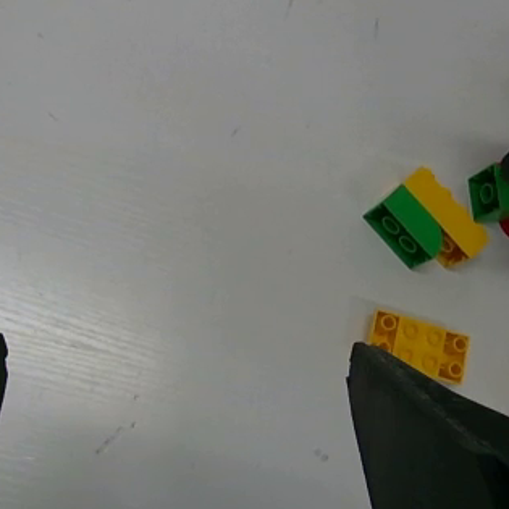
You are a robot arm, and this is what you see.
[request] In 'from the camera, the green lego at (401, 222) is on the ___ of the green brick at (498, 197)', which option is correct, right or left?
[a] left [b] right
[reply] a
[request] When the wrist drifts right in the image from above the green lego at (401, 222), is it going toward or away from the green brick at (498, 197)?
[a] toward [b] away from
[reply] a
